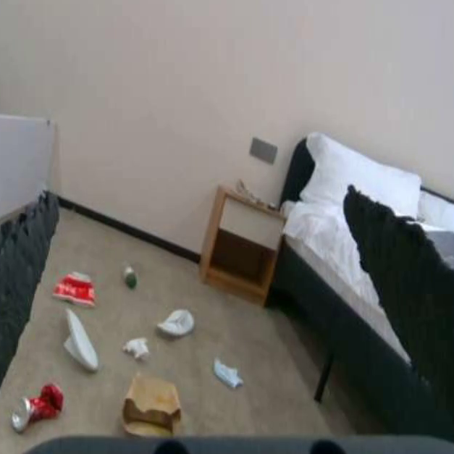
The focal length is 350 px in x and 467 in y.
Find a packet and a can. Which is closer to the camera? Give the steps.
Packet: pixel (76, 289), depth ~ 139.3 cm
Can: pixel (36, 405), depth ~ 82.9 cm
Depths: 82.9 < 139.3
Closer to the camera: can
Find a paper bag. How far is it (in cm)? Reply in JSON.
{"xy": [151, 404], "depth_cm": 94.2}
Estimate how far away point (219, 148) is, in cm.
234.0
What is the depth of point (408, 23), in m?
2.194
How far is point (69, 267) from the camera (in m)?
1.634
